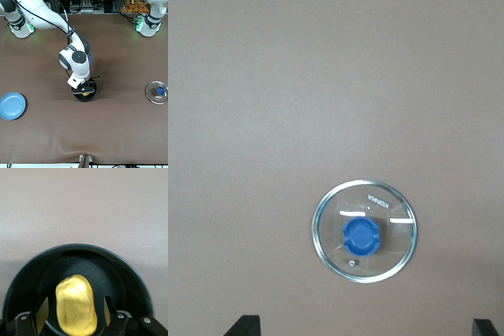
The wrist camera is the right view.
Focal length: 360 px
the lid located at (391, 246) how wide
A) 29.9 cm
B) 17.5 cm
B
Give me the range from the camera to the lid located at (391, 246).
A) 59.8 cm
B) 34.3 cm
A
